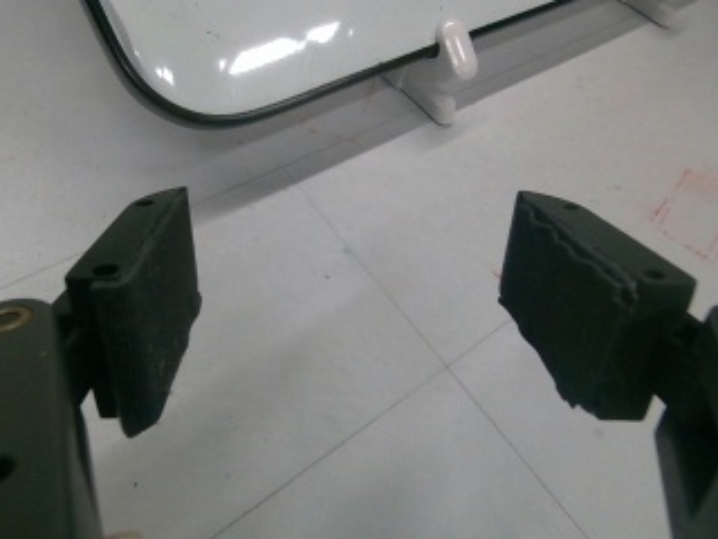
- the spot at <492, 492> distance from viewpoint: 5 in
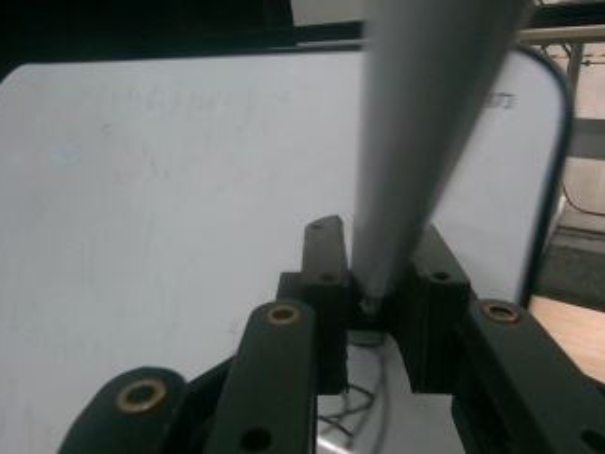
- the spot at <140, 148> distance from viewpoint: 8 in
